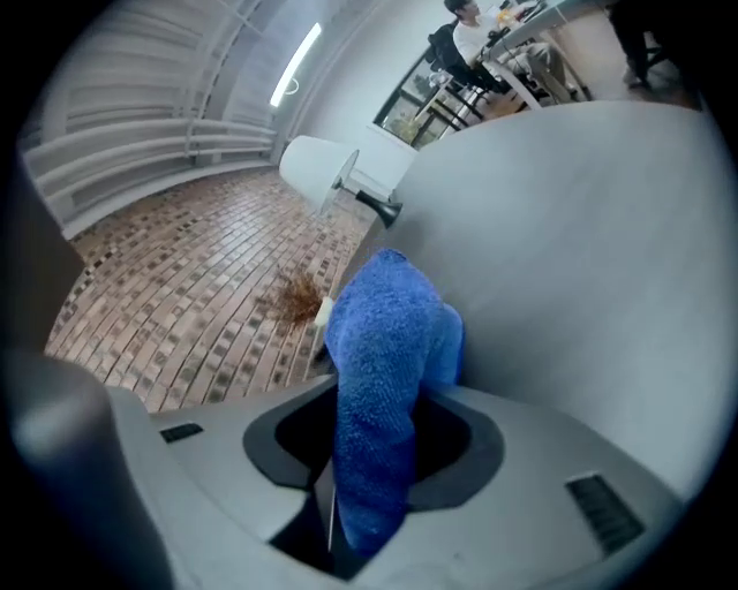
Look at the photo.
### Which lies at the greater depth: the point at <412, 340> or the point at <311, 346>?
the point at <311, 346>

### Along the viewing direction, how far away is the blue cloth at <386, 370>?
78 mm

### What is the depth value of the point at <499, 334>?
110 mm

### Is it the case that the point at <366, 168> is closer to the camera than the point at <243, 299>? Reply YES or NO.
NO

